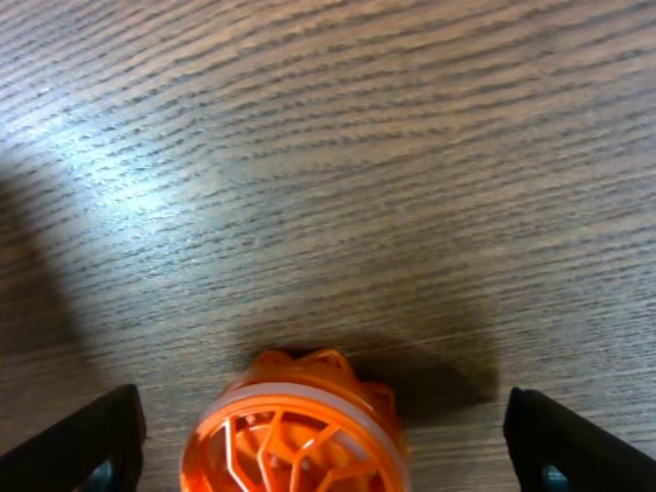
From where this photo was taken, how far away is the point at (x=112, y=283)? Answer in a sentence. -> It's about 4.7 in away.
does the point at (x=509, y=171) exceed 1.7 in in distance from the camera
Reply YES or NO. -> YES
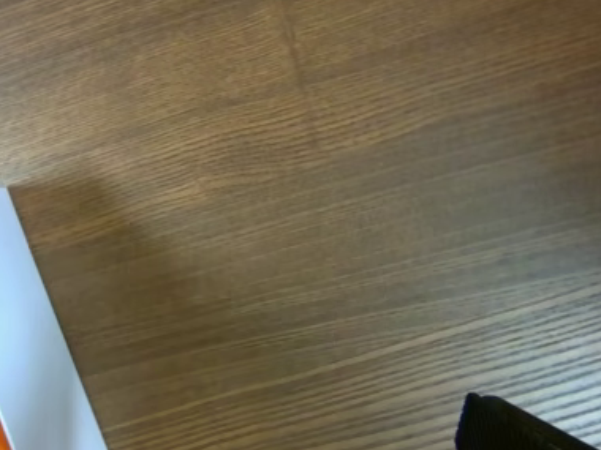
From where this photo was taken, how far away is the point at (x=250, y=379)? Answer in a sentence. -> It's about 12.5 in away.
does the point at (x=568, y=81) exceed 7.5 in in distance from the camera
Reply YES or NO. -> YES
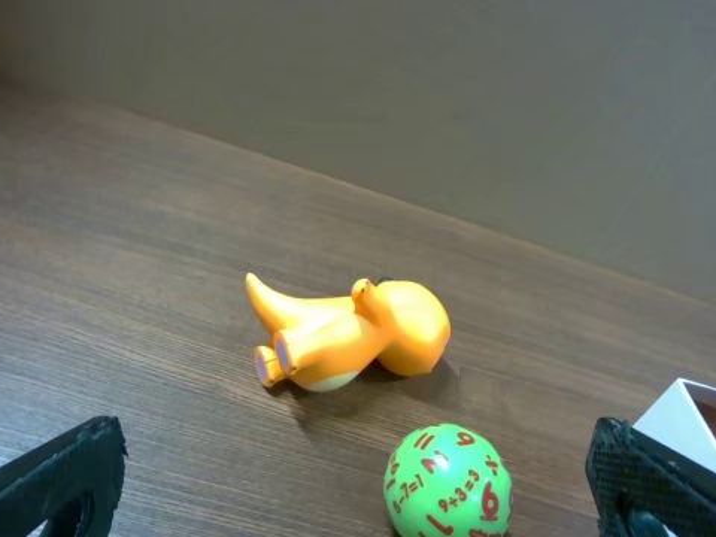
From where this photo was taken, how far away is the point at (x=170, y=308)? Answer in a sentence. -> It's about 13.9 in away.
does the point at (x=512, y=342) exceed 8.5 in in distance from the camera
Reply YES or NO. -> YES
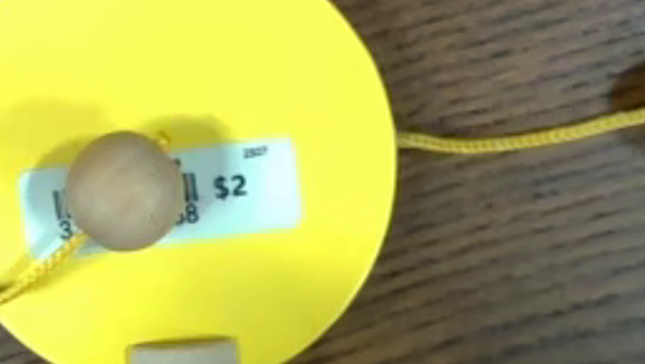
From where this photo was taken, how far away is the point at (x=119, y=176)? Answer in a sentence. -> It's about 3.0 in away.
does the point at (x=638, y=89) exceed 9 in in distance from the camera
Reply YES or NO. -> NO
